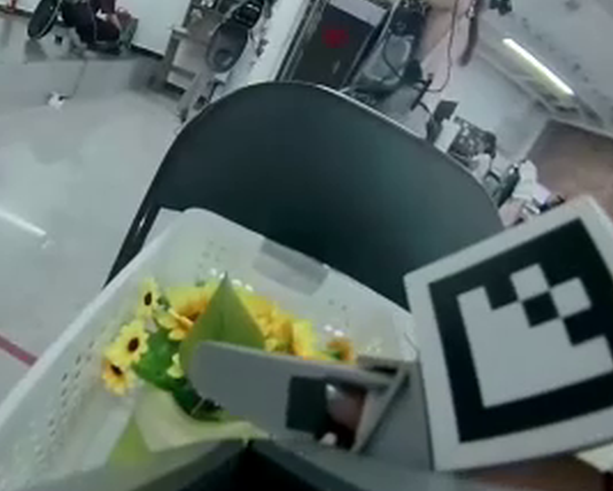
[request] How far from the camera would you say point column 480, row 267 is?
[reply] Roughly 9.9 cm from the viewpoint.
[request] From where the camera sits, does point column 361, row 136 lie nearer than point column 171, row 118? True or false?
[reply] True.
[request] How far is point column 125, row 166 from where the picture was taken?
[reply] Close to 172.5 cm.
